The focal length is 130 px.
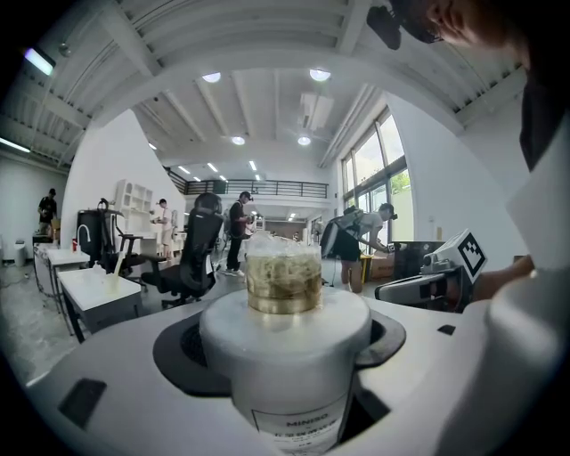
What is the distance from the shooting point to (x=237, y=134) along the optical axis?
18.363ft

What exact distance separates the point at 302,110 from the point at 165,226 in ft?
19.379

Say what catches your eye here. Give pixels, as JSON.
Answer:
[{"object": "bottle", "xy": [285, 343]}]

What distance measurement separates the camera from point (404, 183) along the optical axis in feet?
7.692

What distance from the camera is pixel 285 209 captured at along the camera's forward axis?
6.535 metres

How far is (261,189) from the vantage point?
6157 mm

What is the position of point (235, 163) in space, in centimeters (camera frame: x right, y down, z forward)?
(-229.8, -317.5, 589.1)

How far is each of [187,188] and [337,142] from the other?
7.239 metres

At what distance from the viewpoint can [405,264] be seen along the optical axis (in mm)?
1351

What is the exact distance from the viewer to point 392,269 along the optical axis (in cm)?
233.2

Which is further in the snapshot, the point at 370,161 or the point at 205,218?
the point at 370,161

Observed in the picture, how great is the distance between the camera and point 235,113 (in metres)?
4.308

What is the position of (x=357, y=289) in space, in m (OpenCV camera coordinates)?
(1.002, 0.810, 1.589)

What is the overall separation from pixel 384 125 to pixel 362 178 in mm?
1805

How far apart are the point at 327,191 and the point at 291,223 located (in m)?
2.389

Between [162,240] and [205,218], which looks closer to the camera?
[205,218]

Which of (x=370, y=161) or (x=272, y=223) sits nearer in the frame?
(x=370, y=161)

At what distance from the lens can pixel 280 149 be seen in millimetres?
5998
